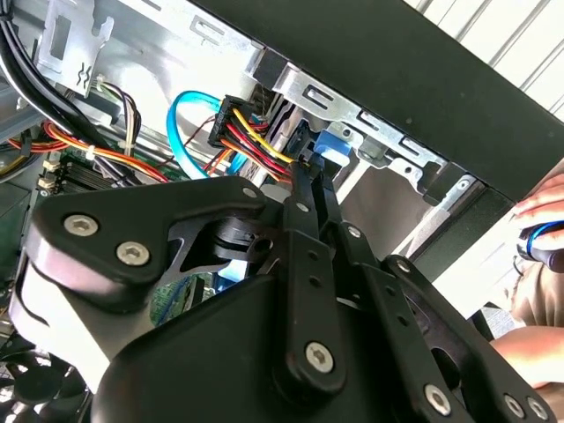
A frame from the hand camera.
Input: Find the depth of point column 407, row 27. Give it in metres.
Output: 0.118 m
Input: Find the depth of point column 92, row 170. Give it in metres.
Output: 0.311 m
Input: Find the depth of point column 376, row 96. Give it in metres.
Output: 0.130 m
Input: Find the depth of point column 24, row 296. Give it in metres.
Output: 0.076 m
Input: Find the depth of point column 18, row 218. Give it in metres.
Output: 0.337 m
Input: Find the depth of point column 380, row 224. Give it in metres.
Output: 0.238 m
